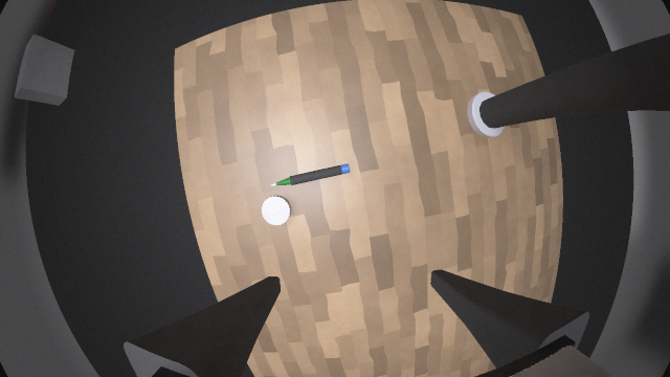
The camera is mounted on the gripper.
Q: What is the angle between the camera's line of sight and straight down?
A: 5°
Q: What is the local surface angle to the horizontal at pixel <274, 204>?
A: 1°
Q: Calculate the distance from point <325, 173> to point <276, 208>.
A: 9.8 centimetres
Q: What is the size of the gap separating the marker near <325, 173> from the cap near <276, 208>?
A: 1.7 centimetres
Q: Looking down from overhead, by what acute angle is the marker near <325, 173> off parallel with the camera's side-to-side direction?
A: 12°
